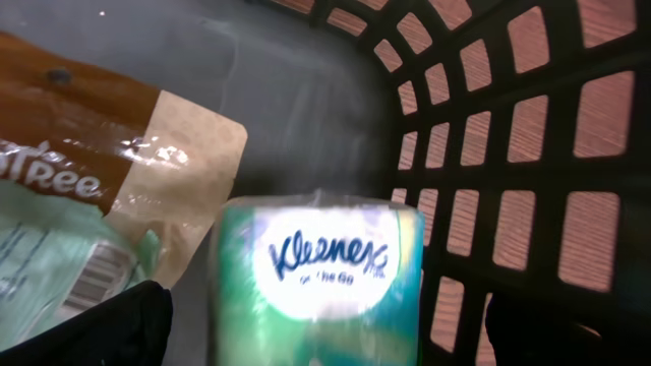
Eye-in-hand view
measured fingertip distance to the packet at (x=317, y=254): 3.2 centimetres
